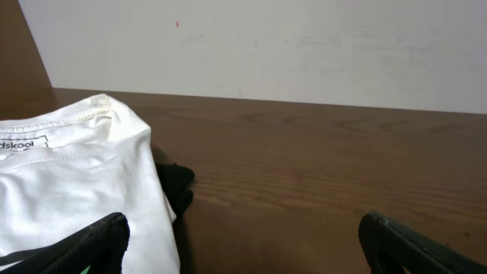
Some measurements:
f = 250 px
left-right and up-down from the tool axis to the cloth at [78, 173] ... 143 mm to the left; 49 mm down
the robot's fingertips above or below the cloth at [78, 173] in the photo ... below
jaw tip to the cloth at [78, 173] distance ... 184 mm
